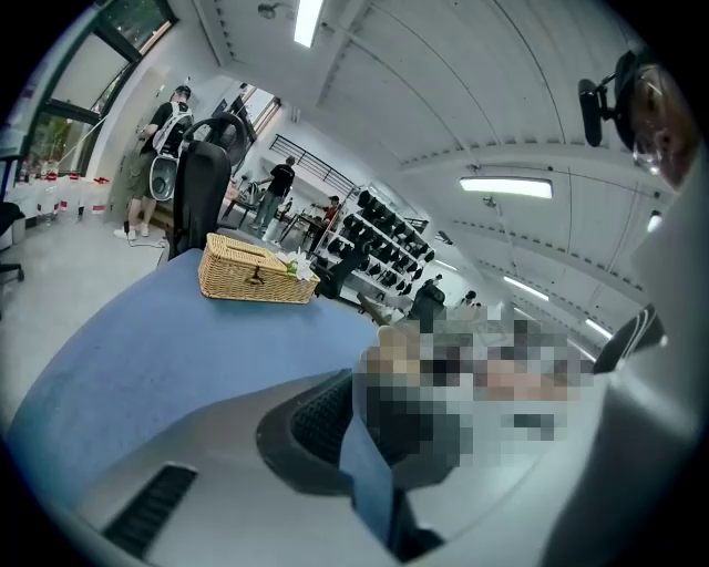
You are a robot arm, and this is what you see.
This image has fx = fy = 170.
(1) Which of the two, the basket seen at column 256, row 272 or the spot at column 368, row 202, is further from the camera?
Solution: spot at column 368, row 202
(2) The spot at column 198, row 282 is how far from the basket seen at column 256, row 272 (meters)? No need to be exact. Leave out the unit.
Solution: 0.14
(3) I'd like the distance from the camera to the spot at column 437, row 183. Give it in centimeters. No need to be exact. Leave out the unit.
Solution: 266
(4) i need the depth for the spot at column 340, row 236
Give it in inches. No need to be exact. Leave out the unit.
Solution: 97
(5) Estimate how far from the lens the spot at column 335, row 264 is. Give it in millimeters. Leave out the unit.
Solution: 2657
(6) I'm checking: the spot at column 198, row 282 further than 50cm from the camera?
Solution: no
